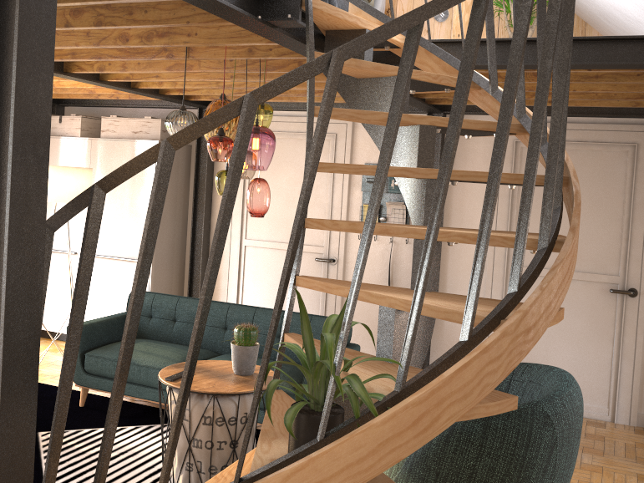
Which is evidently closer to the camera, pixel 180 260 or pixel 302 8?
pixel 302 8

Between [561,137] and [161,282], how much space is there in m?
4.92

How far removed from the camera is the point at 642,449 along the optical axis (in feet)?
17.4

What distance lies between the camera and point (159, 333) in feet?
18.5

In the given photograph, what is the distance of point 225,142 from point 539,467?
222 cm

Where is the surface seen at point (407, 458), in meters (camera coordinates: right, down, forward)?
(0.37, 0.95, 3.32)

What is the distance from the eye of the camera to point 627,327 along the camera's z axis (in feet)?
19.0

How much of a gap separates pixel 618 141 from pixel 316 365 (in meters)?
4.45

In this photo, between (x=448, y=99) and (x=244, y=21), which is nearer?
(x=244, y=21)

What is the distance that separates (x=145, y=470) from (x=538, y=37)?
3135 mm

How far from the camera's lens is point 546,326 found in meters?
2.31

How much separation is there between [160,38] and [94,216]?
203 centimetres

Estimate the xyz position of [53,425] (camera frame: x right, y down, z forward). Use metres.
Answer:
(-0.78, 0.54, 2.16)

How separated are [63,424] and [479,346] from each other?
4.04ft

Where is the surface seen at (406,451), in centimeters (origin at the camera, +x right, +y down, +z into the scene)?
(22, 56, 201)

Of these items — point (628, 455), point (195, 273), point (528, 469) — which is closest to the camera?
point (528, 469)

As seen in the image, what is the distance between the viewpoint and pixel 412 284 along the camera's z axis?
2.76 meters

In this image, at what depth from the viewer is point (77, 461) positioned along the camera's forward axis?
4336 mm

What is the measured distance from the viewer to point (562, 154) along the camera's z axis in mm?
2651

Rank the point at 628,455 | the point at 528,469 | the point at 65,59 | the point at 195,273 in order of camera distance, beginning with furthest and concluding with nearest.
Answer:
1. the point at 195,273
2. the point at 628,455
3. the point at 65,59
4. the point at 528,469

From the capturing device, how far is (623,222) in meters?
5.78

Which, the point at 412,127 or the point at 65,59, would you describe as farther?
the point at 65,59

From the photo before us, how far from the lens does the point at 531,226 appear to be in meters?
6.03
